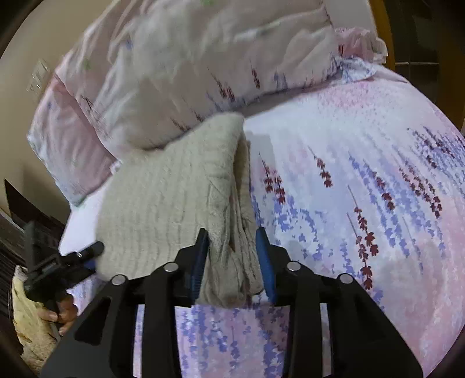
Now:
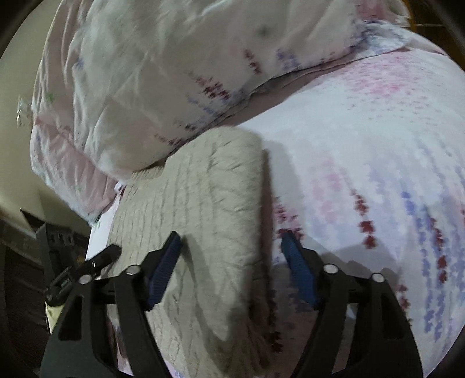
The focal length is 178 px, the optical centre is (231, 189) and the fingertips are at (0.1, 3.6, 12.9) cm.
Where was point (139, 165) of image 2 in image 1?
[146, 143]
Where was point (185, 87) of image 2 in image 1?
[208, 86]
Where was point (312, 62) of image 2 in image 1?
[297, 84]
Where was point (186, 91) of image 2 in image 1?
[207, 89]
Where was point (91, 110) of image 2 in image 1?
[125, 86]
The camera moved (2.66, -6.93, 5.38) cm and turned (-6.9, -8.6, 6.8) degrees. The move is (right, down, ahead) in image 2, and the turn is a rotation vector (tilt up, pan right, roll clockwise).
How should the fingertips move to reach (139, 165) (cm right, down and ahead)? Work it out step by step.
Same point in image 1: (146, 143)
Lens distortion: large, but it has little effect on this depth
Without the rotation = (146, 143) rotated by (6.9, 8.6, -6.8) degrees = (169, 132)
Disparity in y = 132 - 165 = -33 px
Pixels from centre = 132 - 189 = -57 px
Depth = (focal length * move down - pixels from centre * move ahead) / disparity = (178 * (-6.93) - (-57) * 5.38) / (-33) = (-1233.54 - (-306.66)) / (-33) = -926.88 / (-33) = 28.1 cm
Right of the camera: about -16.3 cm
Down from the camera: about -4.3 cm
Offset = (right, down, depth) - fingertips = (-16.3, -4.3, 28.1) - (0.1, 3.6, 12.9) = (-16.4, -7.9, 15.2) cm
Between the fingers? no
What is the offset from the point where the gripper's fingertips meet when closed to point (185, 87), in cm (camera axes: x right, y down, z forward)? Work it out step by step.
Same point in image 1: (208, 86)
Lens distortion: large, but it has little effect on this depth
Without the rotation = (208, 86) rotated by (6.9, 8.6, -6.8) degrees = (220, 59)
Disparity in x = 220 - 185 = 35 px
Pixels from centre = 220 - 231 = -11 px
Depth = (focal length * move right - pixels from centre * move ahead) / disparity = (178 * 2.66 - (-11) * 5.38) / 35 = (473.48 - (-59.18)) / 35 = 532.66 / 35 = 15.2 cm
Right of the camera: about -4.6 cm
Down from the camera: about -10.2 cm
Offset = (right, down, depth) - fingertips = (-4.6, -10.2, 15.2) - (0.1, 3.6, 12.9) = (-4.7, -13.8, 2.3) cm
Between the fingers? no
